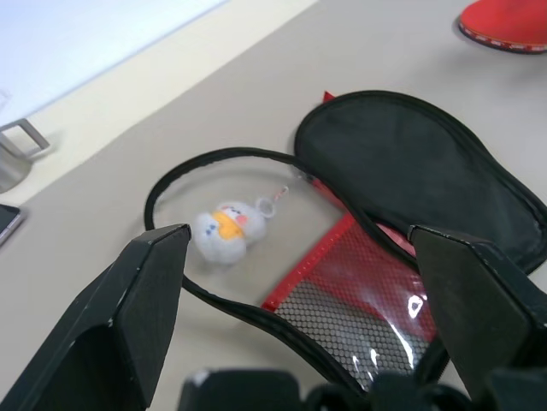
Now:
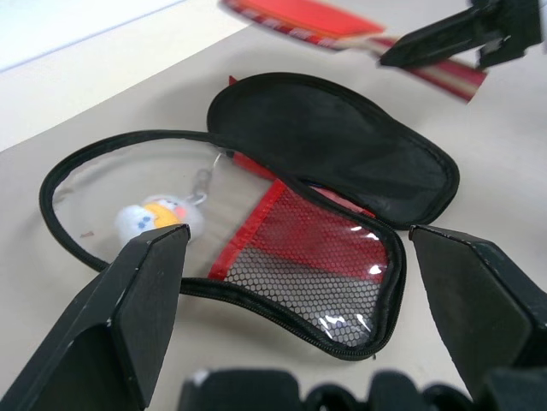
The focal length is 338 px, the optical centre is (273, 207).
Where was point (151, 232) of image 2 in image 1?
on the gripper
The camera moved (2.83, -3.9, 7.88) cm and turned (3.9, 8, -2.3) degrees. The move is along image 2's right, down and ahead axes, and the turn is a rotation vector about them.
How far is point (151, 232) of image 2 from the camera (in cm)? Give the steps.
In image 1: it moves with the camera, so can't triangulate
Depth by eye ≈ 9.0 cm
